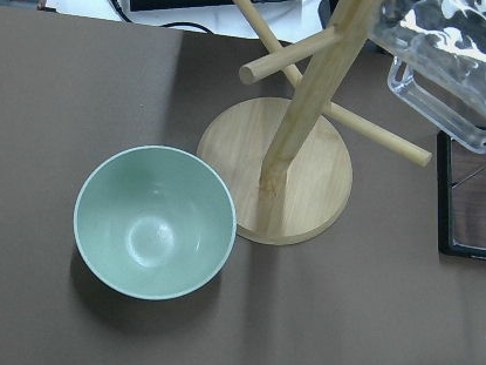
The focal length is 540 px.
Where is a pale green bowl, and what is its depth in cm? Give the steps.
Location: (153, 209)
Edge pixels: (74, 222), (235, 222)
Size in pixels = 235 − 74 = 161 px
True size ≈ 13.4 cm
Distance from the camera = focal length × true size / size in pixels = 540 × 13.4 / 161 = 44.9 cm
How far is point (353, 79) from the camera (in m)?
0.563
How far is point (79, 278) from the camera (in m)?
0.487
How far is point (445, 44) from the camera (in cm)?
25.2
